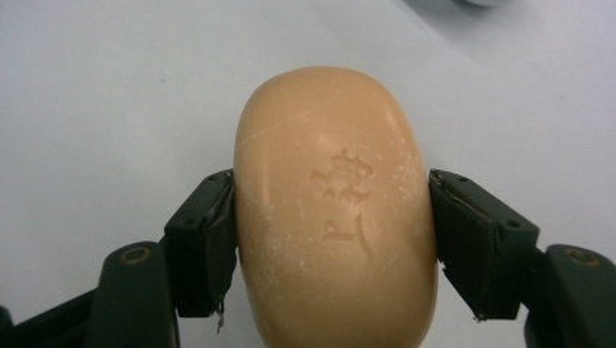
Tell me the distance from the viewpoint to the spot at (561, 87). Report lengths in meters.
Looks like 0.227 meters.
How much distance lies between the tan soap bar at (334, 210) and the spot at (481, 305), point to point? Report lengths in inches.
Close to 1.6 inches.
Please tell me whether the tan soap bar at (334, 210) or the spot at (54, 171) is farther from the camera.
The spot at (54, 171) is farther.
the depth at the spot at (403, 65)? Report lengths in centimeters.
Looks like 21.9 centimeters.
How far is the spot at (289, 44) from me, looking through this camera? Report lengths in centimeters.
Its depth is about 21.5 centimeters.
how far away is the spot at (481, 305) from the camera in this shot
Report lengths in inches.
2.8 inches.
